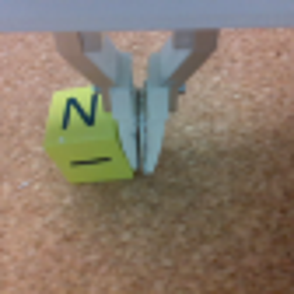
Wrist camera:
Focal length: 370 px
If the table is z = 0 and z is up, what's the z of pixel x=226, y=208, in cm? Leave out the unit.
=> 0.0
